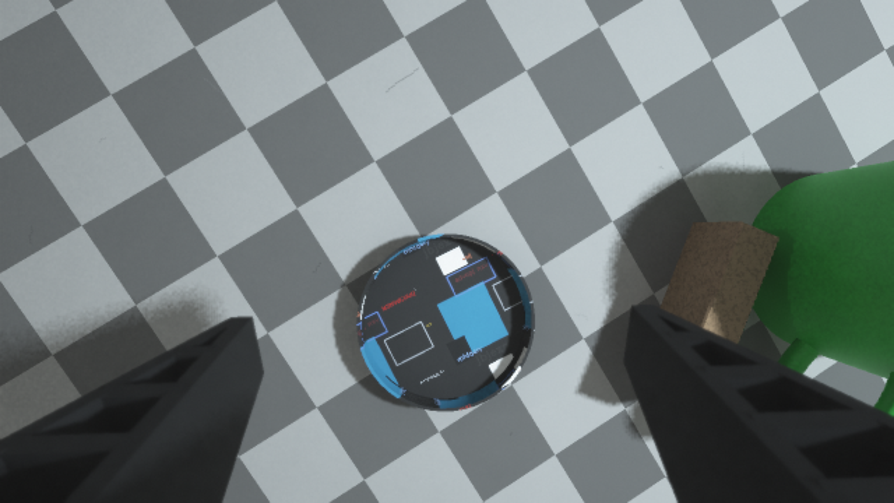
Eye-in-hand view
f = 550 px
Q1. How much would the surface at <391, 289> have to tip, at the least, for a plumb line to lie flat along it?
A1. roughly 90°

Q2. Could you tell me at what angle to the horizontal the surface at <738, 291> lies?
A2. roughly 0°

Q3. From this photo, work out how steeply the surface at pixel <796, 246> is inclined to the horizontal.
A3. roughly 88°

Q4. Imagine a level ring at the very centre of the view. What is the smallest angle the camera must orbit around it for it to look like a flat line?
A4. roughly 83°

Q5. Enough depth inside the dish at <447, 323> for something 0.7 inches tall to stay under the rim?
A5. no

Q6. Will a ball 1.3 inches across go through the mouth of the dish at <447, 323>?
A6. yes

